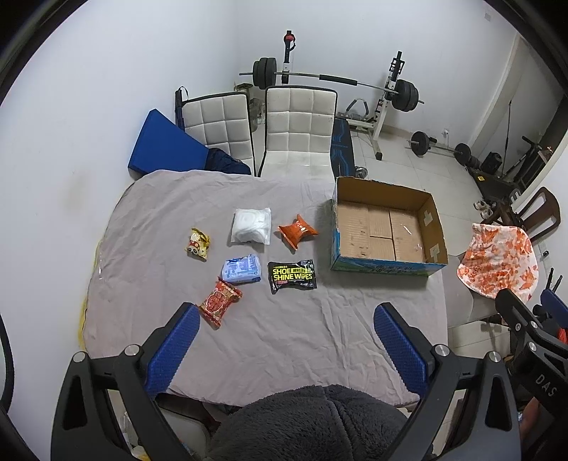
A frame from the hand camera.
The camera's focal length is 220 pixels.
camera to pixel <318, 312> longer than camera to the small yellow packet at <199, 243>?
no
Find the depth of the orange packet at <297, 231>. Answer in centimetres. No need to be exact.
63 cm or so.
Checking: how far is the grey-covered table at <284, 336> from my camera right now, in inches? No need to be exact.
Maybe 20 in.
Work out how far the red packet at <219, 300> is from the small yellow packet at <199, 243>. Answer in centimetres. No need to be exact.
About 19 cm, straight-line.
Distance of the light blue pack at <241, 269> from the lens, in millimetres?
Roughly 586 mm.
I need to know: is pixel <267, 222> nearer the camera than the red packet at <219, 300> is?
no
